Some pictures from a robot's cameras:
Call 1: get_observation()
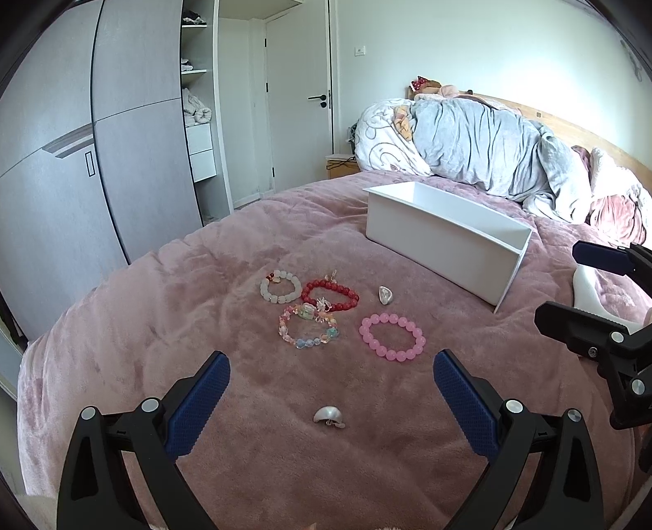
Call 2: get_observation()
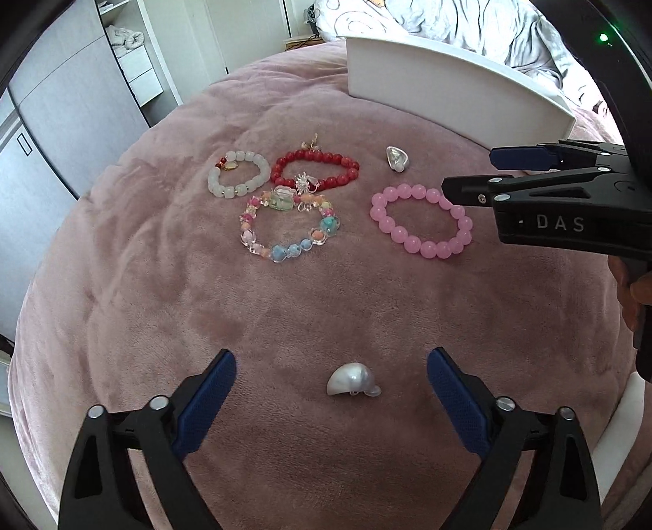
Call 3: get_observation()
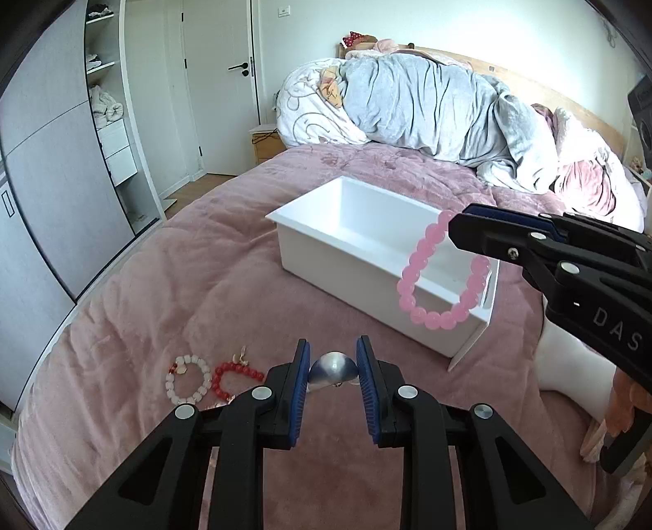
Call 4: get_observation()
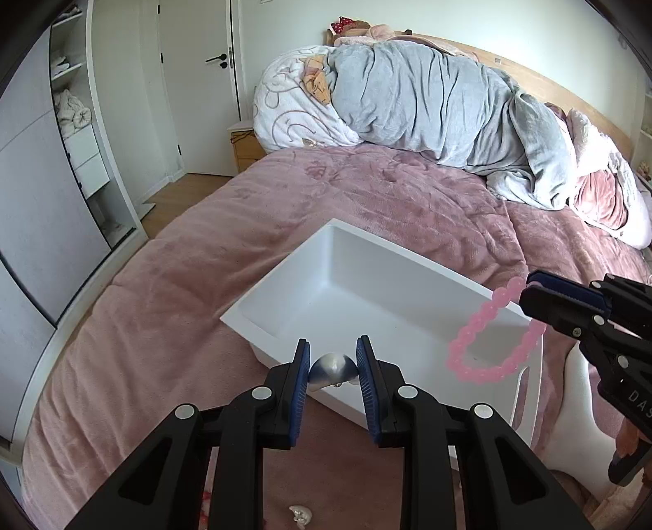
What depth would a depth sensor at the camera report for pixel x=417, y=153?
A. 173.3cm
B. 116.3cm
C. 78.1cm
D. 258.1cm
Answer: C
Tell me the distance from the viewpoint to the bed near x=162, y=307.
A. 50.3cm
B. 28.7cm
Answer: B
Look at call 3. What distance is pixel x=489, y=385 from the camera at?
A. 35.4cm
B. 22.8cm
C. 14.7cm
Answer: B
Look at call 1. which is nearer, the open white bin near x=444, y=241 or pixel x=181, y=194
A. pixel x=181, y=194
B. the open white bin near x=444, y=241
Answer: B
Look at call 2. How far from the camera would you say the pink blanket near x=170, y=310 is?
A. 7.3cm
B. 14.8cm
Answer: B
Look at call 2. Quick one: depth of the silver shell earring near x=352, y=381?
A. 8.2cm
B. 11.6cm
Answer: B
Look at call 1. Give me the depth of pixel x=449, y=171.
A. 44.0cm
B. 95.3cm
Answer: B
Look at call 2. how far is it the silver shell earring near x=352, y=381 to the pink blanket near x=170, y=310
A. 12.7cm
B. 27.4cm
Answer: A
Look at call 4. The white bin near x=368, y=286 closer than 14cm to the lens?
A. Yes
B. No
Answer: B
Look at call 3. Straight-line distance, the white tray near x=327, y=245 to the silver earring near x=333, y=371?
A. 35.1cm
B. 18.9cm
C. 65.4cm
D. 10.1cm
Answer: B
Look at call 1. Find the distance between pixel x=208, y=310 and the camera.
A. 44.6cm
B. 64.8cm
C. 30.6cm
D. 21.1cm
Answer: C
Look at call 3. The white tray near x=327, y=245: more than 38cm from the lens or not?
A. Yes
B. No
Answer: B
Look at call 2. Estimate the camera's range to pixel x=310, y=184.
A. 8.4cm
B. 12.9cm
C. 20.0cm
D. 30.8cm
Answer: C
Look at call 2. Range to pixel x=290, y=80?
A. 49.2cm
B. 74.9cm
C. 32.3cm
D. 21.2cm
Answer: C
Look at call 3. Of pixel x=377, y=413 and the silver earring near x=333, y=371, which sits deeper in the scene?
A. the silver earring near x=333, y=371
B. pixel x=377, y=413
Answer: A
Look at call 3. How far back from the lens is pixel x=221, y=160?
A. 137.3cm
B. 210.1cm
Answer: B
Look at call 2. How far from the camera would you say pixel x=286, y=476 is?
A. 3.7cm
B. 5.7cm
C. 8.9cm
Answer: C
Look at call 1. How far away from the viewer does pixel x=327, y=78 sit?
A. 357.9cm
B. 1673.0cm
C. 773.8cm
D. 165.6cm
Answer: D
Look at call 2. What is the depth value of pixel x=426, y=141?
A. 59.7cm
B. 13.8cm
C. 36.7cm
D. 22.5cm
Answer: D
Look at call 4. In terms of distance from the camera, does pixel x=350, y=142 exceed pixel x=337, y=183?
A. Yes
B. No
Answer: A
